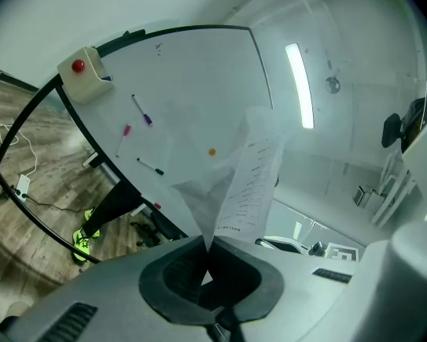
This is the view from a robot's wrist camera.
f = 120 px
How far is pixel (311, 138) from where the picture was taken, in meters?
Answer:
Roughly 1.698 m
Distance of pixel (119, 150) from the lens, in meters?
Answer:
Roughly 0.346 m
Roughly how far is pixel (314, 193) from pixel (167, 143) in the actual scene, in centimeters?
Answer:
Roughly 267.3 cm
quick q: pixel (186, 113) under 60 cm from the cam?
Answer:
Yep
